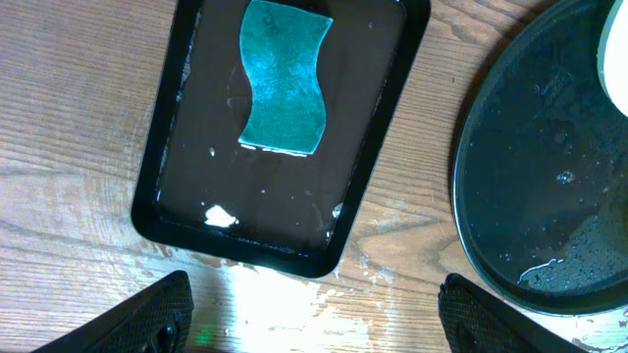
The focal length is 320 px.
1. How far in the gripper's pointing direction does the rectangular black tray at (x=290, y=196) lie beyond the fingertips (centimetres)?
About 20.1 cm.
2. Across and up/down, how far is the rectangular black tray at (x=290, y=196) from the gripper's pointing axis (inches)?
Left 1.0 in / down 3.2 in.
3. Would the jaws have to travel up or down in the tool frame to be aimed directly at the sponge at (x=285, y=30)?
Up.
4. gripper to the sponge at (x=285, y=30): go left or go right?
Left.
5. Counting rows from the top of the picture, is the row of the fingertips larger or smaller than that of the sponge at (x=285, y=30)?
Larger.
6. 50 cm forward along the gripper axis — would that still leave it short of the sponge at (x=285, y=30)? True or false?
False.
